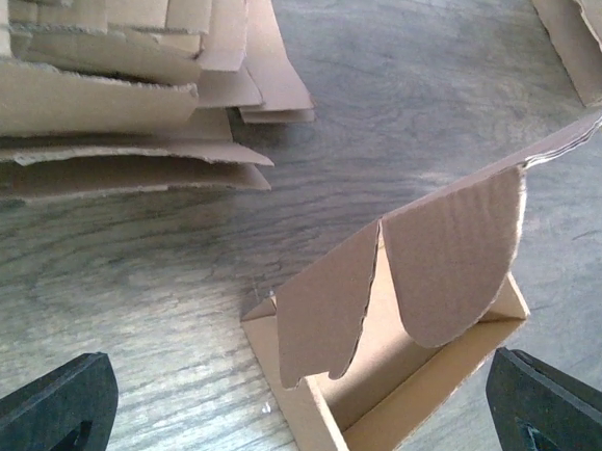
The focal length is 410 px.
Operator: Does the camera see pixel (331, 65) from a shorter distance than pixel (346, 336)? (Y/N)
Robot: N
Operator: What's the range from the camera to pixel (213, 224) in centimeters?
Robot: 25.0 cm.
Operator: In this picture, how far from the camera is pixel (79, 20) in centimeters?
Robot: That's 17.4 cm.
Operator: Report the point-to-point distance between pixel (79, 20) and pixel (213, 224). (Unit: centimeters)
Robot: Roughly 12.4 cm.
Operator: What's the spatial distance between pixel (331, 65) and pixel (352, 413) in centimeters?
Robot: Approximately 26.7 cm.
